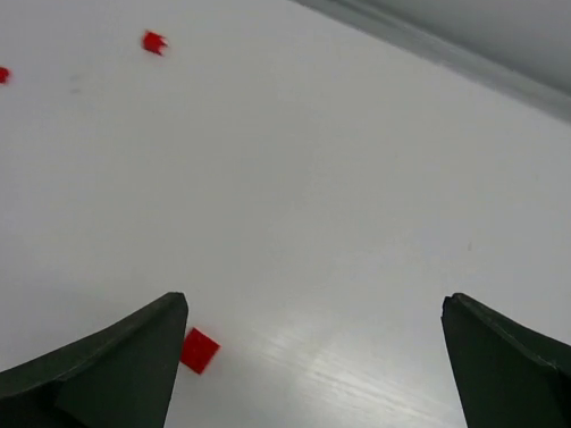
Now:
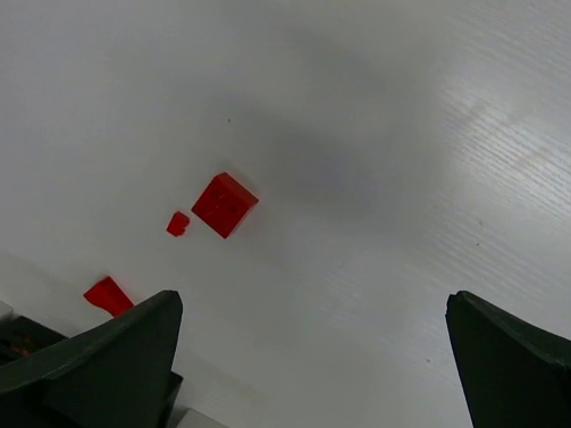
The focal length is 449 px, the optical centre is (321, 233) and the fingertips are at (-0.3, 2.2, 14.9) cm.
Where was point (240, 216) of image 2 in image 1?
[209, 358]
